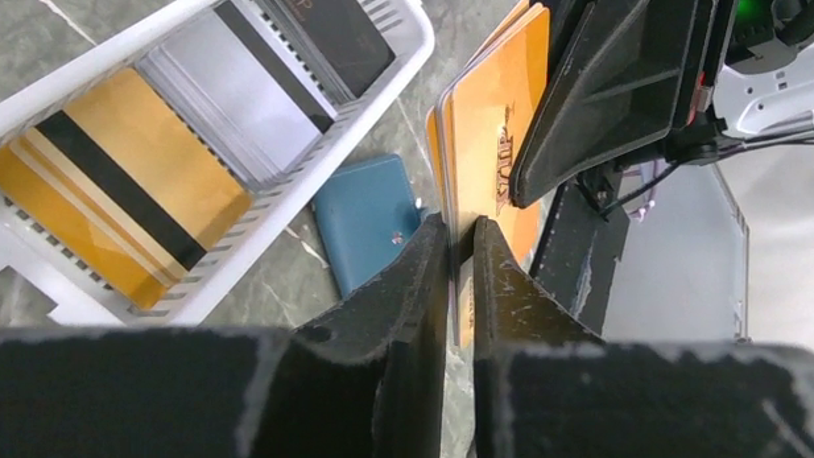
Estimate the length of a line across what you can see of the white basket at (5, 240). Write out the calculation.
Actual size ≈ 11.0 cm
Opposite edges: (133, 26), (264, 249)
Apparent size = √((264 − 133)² + (249 − 26)²) = 259 px
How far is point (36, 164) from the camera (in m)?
0.224
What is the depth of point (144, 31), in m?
0.239
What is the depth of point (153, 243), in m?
0.250
